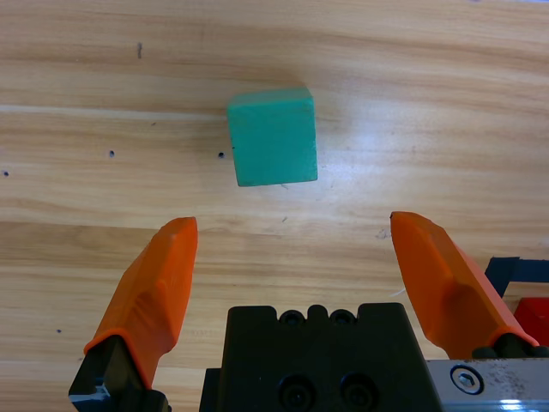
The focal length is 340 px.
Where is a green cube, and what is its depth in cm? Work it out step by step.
Location: (272, 136)
Edge pixels: (231, 141), (315, 133)
Apparent size = sqrt((315 - 231)^2 + (141 - 133)^2) = 84 px
Real size: about 4.0 cm
Distance = focal length * real size / apparent size = 340 * 4.0 / 84 = 16.2 cm
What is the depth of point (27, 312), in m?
0.26
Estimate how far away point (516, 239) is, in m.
0.23
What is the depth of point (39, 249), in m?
0.24
